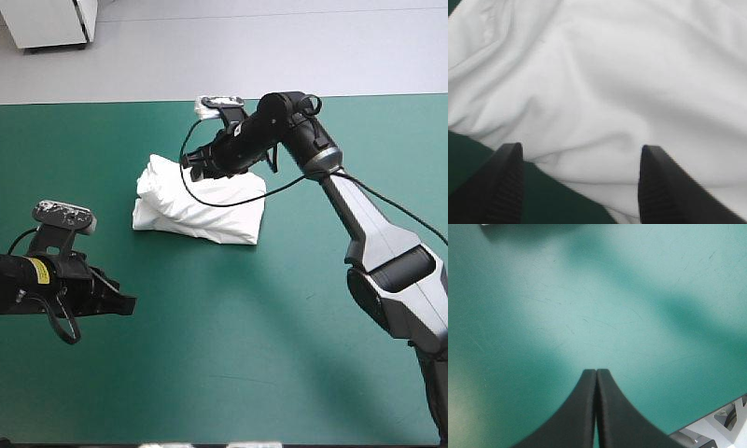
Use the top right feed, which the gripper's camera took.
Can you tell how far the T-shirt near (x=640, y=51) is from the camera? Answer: About 22.9 cm
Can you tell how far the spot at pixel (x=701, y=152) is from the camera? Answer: About 22.2 cm
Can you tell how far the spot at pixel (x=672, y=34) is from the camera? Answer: About 22.9 cm
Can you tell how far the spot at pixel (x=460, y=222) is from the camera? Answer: About 7.6 cm
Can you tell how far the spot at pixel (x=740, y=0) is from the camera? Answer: About 22.0 cm
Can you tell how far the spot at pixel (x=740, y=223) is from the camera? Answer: About 8.2 cm
